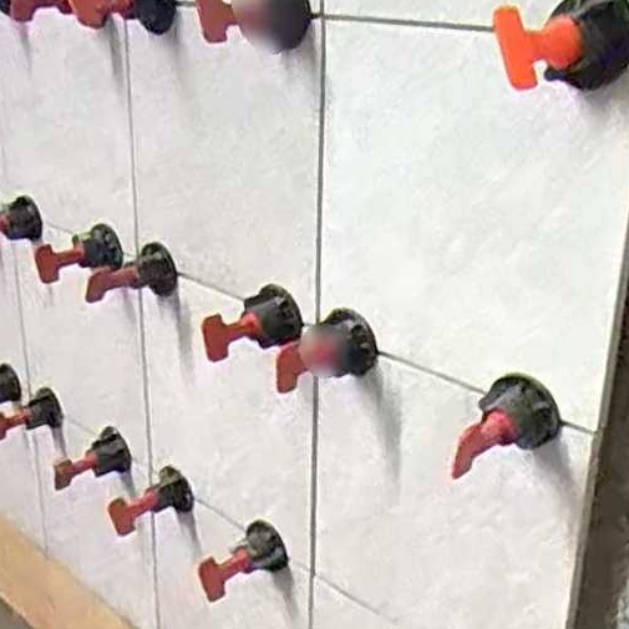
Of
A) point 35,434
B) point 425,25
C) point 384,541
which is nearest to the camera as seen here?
point 425,25

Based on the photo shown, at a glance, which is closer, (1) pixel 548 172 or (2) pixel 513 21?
(2) pixel 513 21

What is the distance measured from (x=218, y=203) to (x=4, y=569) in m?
0.520

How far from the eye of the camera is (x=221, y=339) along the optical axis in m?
0.429

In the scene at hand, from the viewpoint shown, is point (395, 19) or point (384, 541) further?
point (384, 541)

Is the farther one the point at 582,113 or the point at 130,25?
the point at 130,25

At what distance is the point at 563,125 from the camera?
31.0 cm

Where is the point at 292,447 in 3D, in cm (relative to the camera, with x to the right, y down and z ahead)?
(-1.2, 7.3, 47.9)

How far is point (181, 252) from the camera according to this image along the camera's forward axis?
0.499m

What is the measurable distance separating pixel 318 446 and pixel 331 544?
0.059 meters

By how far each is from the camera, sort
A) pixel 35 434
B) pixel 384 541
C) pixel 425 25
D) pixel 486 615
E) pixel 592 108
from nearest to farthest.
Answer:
pixel 592 108 < pixel 425 25 < pixel 486 615 < pixel 384 541 < pixel 35 434

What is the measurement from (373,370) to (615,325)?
130 mm

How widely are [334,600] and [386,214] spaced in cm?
23.1

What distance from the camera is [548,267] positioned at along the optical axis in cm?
33.7

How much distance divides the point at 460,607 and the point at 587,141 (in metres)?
0.236

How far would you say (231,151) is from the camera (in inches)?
17.46

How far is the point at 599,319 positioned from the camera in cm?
32.5

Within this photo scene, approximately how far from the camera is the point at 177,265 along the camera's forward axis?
50.3 centimetres

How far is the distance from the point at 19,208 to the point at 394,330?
0.314 m

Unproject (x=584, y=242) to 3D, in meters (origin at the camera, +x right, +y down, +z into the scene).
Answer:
(0.102, -0.027, 0.323)

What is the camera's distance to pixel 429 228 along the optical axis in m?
0.370

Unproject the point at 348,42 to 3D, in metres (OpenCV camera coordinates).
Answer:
(0.014, -0.117, 0.368)

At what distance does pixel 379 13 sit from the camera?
0.358 metres
